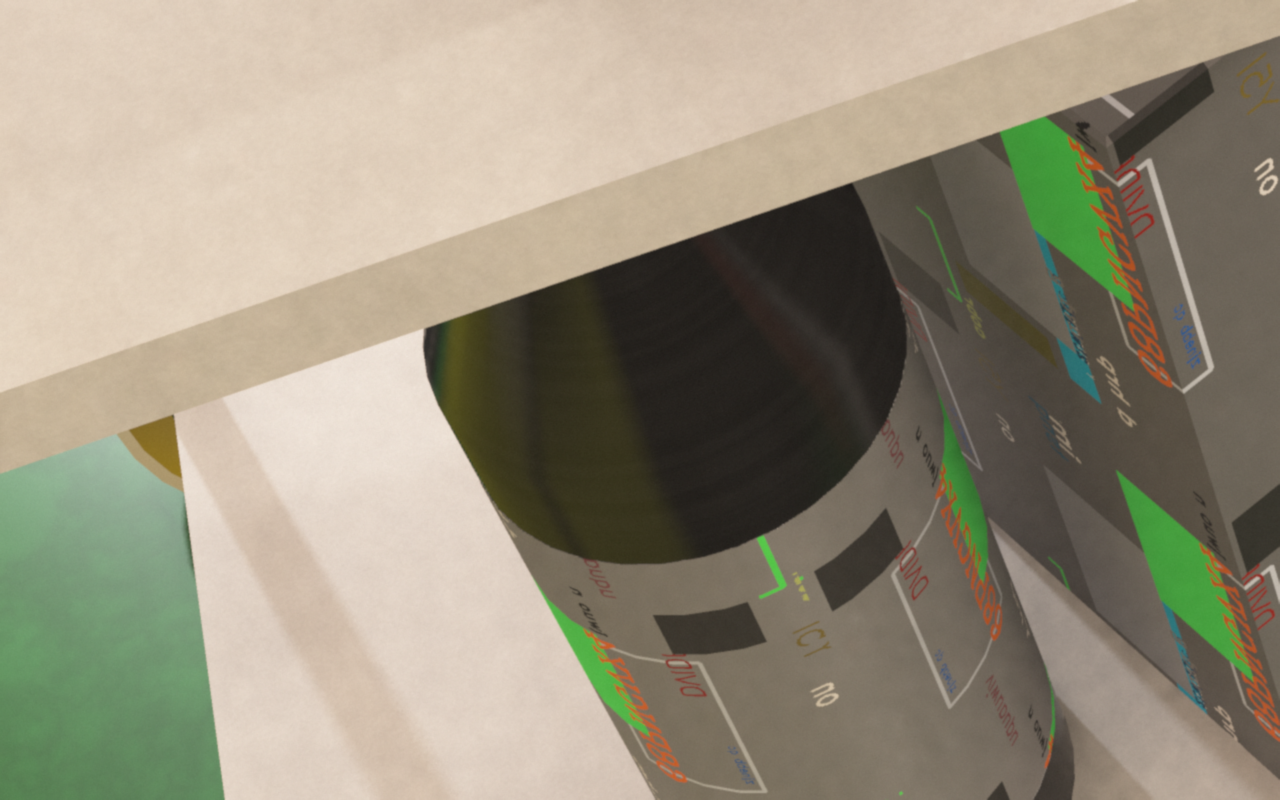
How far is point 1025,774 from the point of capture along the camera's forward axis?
1.948 feet

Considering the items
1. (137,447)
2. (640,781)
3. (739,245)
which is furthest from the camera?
(137,447)

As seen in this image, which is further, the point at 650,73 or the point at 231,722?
the point at 231,722

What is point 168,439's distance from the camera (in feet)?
3.232

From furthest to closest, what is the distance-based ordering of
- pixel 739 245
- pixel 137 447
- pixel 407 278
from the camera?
pixel 137 447 > pixel 739 245 > pixel 407 278

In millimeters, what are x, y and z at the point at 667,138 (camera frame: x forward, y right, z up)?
(442, 3, 29)

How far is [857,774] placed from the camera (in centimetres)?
56.7

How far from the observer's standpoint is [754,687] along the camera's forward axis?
54.7 centimetres

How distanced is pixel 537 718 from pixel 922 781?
9.8 centimetres

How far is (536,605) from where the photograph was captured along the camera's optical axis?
667 millimetres

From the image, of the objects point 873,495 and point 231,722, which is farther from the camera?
point 231,722

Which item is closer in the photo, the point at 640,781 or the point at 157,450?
the point at 640,781

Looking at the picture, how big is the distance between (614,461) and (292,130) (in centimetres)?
7.3

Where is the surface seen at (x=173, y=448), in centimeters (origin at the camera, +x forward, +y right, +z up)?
(98.2, -11.5, -1.2)

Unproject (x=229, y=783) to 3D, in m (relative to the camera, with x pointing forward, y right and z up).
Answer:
(0.664, -0.068, -0.064)

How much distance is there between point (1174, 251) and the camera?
19.73 inches

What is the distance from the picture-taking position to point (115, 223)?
0.459 metres

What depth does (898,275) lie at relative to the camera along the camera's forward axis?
0.599 m

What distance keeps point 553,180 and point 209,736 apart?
20.66 inches

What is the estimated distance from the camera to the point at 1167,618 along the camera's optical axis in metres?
0.598

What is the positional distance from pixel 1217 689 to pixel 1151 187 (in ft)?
0.432

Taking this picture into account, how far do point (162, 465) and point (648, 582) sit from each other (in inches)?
17.91

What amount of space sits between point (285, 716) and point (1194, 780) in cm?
15.6
